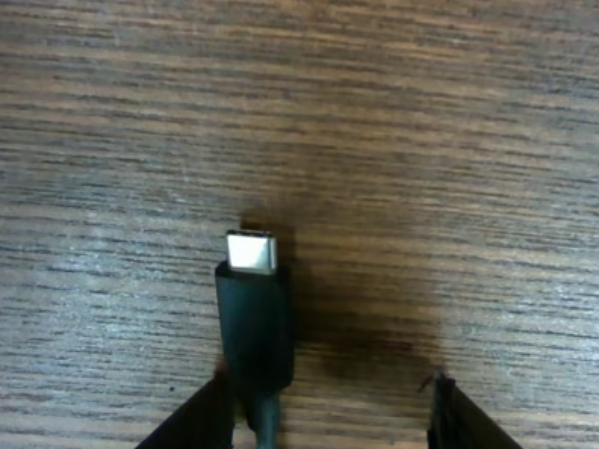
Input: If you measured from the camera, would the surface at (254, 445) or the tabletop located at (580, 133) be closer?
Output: The tabletop located at (580, 133).
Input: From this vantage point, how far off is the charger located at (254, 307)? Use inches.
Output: Looks like 3.2 inches.
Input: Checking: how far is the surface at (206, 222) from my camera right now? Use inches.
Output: Maybe 3.1 inches.
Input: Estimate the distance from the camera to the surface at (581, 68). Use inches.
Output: Depth: 2.5 inches.
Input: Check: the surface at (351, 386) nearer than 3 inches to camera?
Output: Nope
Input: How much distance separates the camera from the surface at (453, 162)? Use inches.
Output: Looks like 2.8 inches.
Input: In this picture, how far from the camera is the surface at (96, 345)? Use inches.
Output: The surface at (96, 345) sits about 3.6 inches away.
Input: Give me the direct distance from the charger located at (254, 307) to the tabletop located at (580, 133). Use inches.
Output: Just about 2.2 inches.
